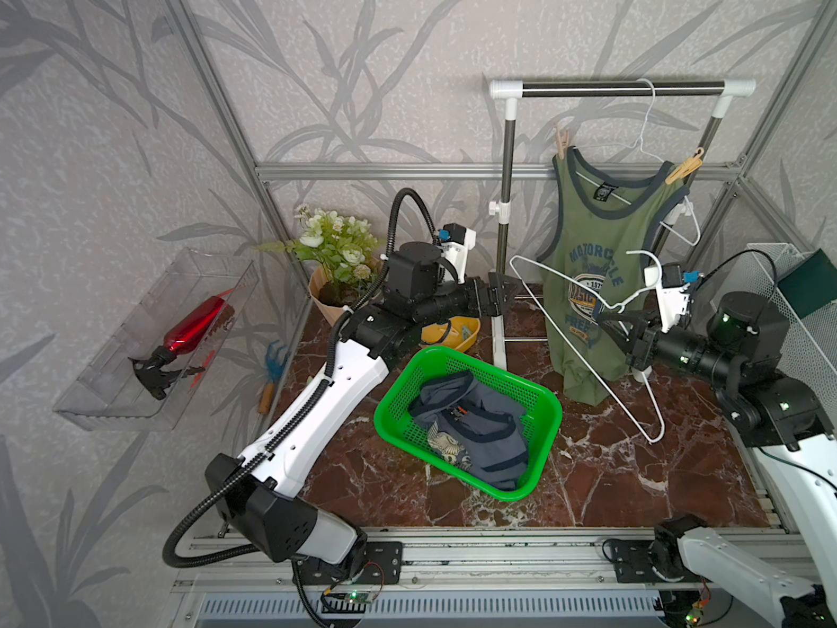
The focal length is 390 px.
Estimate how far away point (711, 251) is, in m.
1.116
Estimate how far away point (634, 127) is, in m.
0.908
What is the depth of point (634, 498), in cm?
83.1
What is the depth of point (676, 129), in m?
0.909
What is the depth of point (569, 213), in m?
0.924
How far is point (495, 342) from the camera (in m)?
1.052
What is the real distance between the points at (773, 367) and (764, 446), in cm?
9.5
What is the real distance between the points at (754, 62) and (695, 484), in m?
0.897
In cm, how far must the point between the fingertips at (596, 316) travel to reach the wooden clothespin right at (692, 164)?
30.6
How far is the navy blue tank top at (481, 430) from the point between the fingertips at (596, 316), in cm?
35.9
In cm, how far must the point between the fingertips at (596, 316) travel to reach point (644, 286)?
9.6
